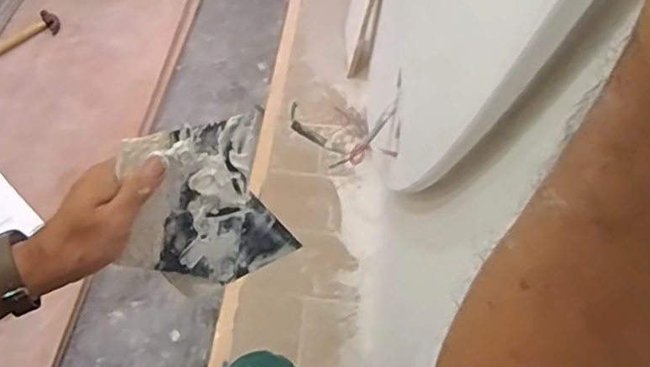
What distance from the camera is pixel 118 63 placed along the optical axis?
6.520ft

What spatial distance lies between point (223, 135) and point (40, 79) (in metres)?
1.67

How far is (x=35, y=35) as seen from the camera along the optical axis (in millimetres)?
2030

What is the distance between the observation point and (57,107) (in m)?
1.92

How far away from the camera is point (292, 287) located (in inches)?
63.81

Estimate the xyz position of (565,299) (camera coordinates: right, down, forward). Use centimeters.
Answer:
(6.8, 3.3, 18.9)

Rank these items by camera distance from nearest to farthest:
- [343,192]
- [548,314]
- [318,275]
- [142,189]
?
[548,314] → [142,189] → [318,275] → [343,192]

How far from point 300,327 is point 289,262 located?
0.601 ft

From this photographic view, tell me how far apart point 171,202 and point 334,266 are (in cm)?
121.6

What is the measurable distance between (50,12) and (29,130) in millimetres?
498

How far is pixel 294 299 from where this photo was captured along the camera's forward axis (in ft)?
5.25

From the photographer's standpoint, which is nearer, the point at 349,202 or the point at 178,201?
the point at 178,201

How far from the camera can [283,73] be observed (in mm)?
2067

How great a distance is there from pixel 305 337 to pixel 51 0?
1.53 meters

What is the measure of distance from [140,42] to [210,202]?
1.71 m

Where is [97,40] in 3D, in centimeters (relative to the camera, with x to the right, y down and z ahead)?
(-78.1, -49.0, 204.3)

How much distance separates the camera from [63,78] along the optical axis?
1.96 meters

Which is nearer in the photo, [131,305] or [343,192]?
[131,305]

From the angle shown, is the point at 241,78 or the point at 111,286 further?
the point at 241,78

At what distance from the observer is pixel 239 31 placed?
2.19 meters

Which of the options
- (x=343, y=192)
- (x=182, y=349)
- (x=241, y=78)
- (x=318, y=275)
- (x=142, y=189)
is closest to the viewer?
(x=142, y=189)

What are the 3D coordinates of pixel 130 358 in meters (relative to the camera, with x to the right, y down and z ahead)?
(-0.464, 0.415, 1.457)

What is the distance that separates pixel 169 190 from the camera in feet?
1.51
